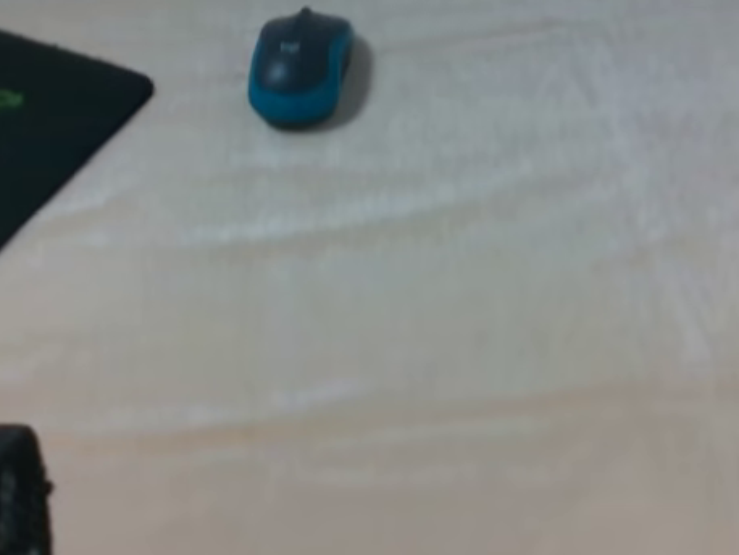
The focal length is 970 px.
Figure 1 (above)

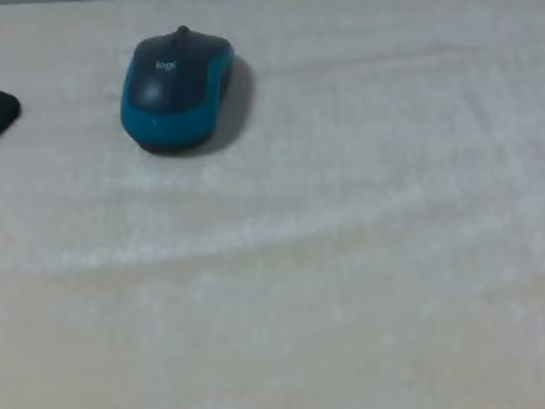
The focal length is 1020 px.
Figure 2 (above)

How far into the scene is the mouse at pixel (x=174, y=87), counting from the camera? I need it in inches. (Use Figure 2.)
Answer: 21.5 inches
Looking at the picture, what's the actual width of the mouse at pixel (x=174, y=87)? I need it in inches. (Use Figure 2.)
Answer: 2.1 inches
